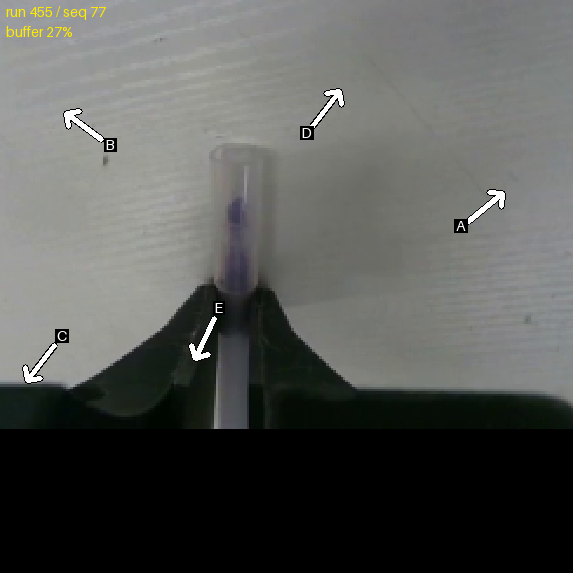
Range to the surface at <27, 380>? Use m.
Approx. 0.169 m.
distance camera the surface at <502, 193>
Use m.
Approx. 0.130 m.
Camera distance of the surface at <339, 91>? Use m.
Approx. 0.119 m.
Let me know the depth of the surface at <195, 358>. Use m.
Approx. 0.092 m.
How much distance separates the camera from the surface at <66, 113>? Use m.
Approx. 0.123 m.
